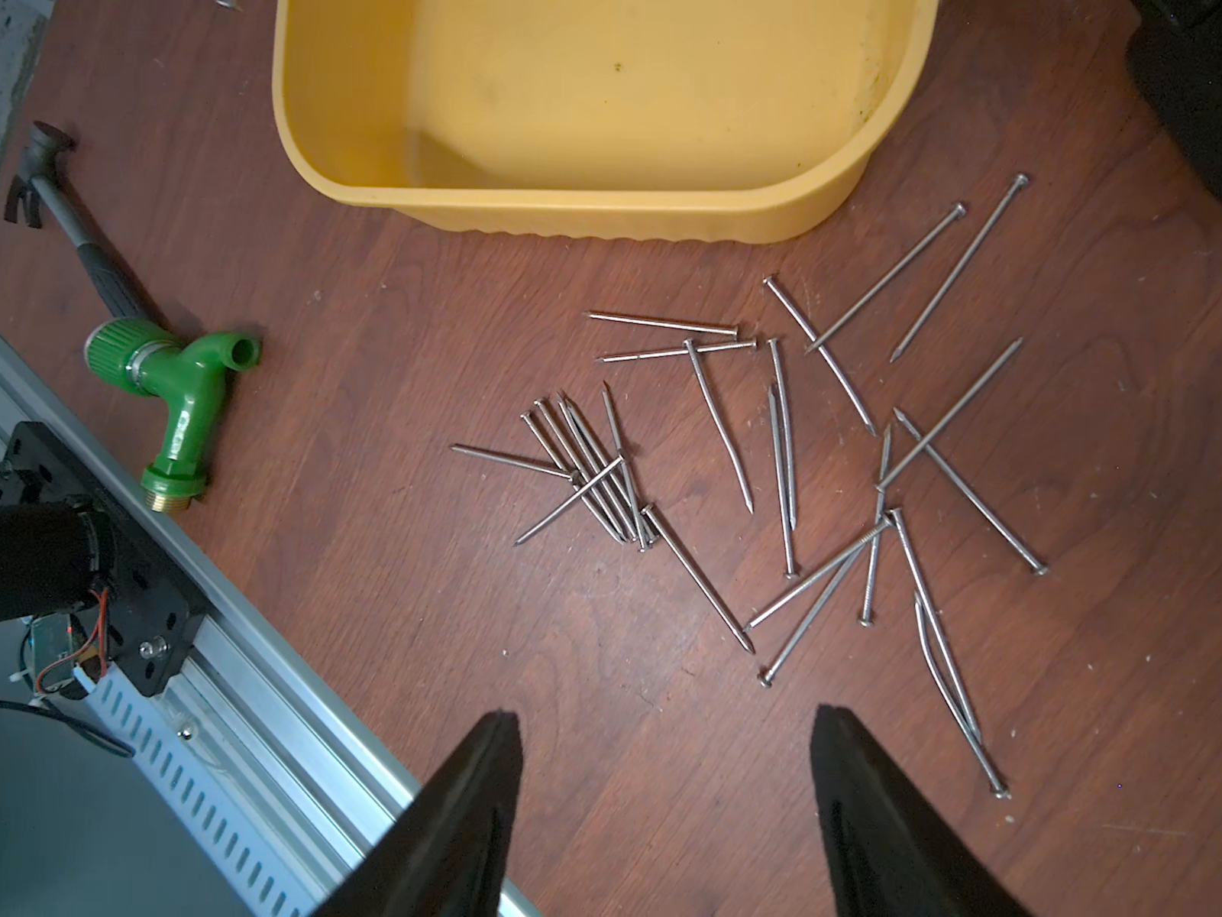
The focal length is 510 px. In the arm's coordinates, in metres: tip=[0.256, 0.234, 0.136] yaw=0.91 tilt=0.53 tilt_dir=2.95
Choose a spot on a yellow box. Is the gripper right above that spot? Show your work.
Yellow box: pixel (610, 119)
Going straight down, the gripper lands at: (748, 581)
Error right in the picture ≈ -0.061 m
Error up in the picture ≈ 0.187 m
Picture right, in the arm's axes = (cos(yaw), sin(yaw)) = (cos(0.91), sin(0.91)) = (0.614, 0.790)
Picture up, in the arm's axes = (-sin(yaw), cos(yaw)) = (-0.790, 0.614)
Move = error right × picture right + error up × picture up = -0.061 × (0.614, 0.790) + 0.187 × (-0.790, 0.614) = (-0.185, 0.067) m
New position = tip + move = (0.256, 0.234) + (-0.185, 0.067) = (0.071, 0.301) m
Length of the move = √((-0.185)² + 0.067²) = 0.197 m
Lined up (within 0.02 m)? 0.197 ≥ 0.02, so no
